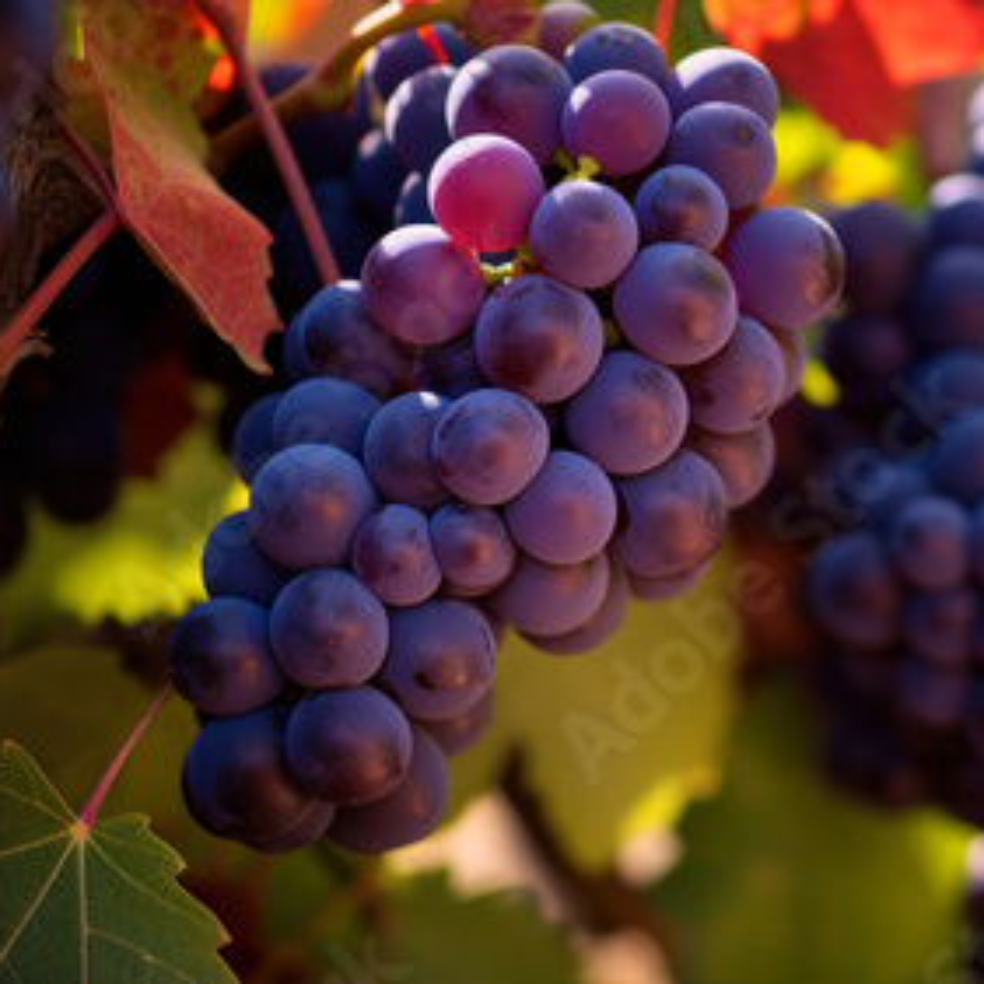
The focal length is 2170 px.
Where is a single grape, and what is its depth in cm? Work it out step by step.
Location: (243, 779)
Edge pixels: (225, 719), (260, 838)
Size in pixels = √((260 - 225)² + (838 - 719)²) = 124 px
Physical size ≈ 1.5 cm
Depth = focal length · physical size / size in pixels = 2170 · 1.5 / 124 = 26.2 cm
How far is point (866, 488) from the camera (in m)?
0.376
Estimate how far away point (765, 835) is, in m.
0.429
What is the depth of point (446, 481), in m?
0.271
